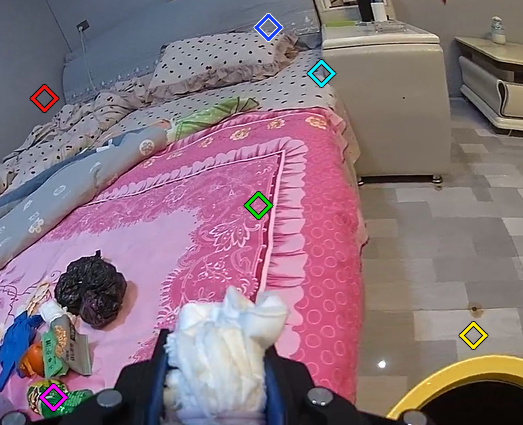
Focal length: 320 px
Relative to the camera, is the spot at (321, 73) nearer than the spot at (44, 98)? Yes.
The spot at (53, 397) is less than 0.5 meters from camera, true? Yes.
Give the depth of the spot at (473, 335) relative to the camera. 0.686 meters.
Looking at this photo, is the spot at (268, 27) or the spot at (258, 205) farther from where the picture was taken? The spot at (268, 27).
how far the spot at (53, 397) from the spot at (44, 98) 2.592 meters.
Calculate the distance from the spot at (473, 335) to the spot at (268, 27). 1.776 meters.
